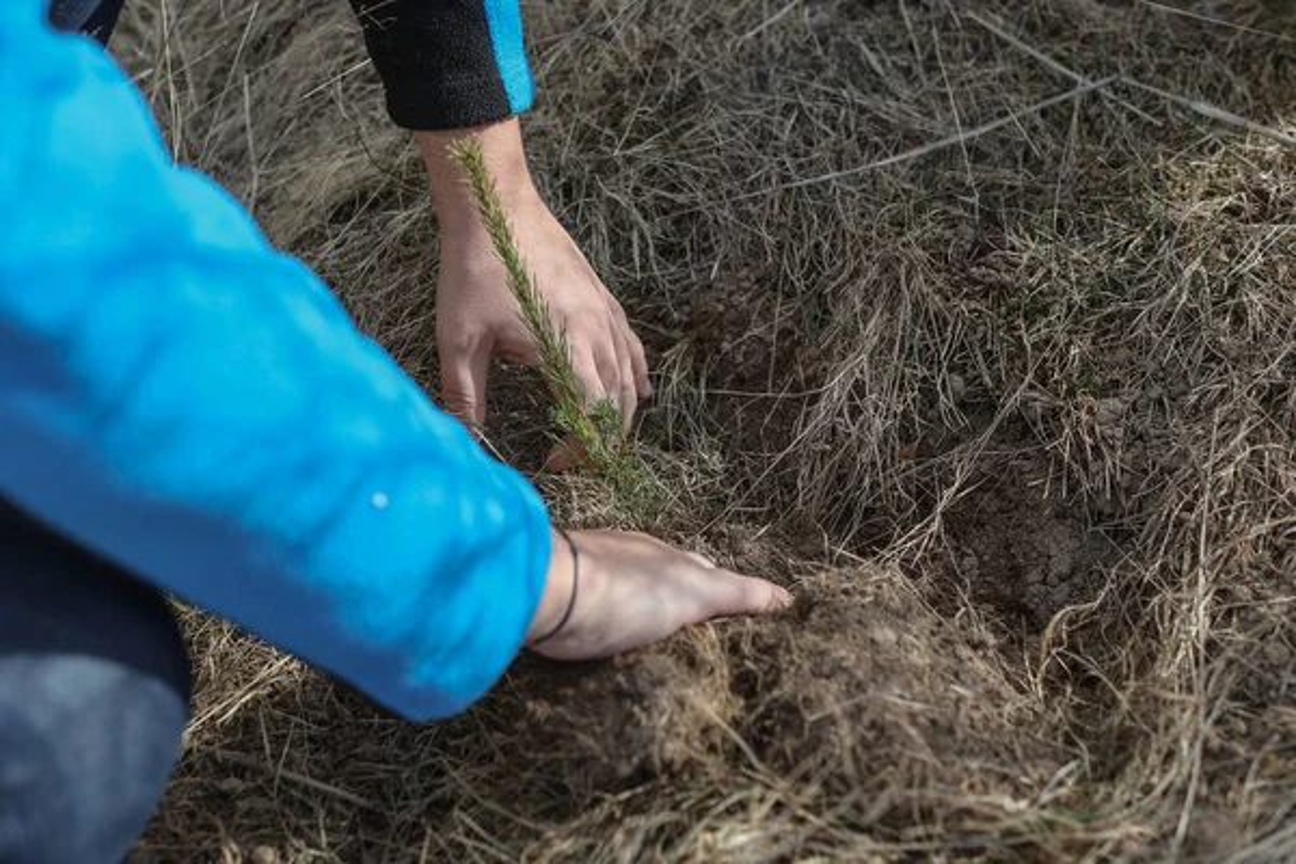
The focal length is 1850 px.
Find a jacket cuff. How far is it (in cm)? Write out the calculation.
Location: (454, 100)
Endpoints: (387, 106), (534, 96)
Apparent span = √((534 − 387)² + (106 − 96)²) = 147 px
Actual span ≈ 9.8 cm
Depth = focal length × actual span ÷ apparent span = 1850 × 9.8 ÷ 147 = 123.3 cm
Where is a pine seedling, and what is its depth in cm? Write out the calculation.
Location: (554, 344)
Endpoints: (459, 145), (618, 487)
Apparent span = √((618 − 459)² + (487 − 145)²) = 377 px
Actual span ≈ 22.9 cm
Depth = focal length × actual span ÷ apparent span = 1850 × 22.9 ÷ 377 = 112.4 cm
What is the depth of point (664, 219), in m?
1.405
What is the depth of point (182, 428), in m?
0.933
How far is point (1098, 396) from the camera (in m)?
1.235
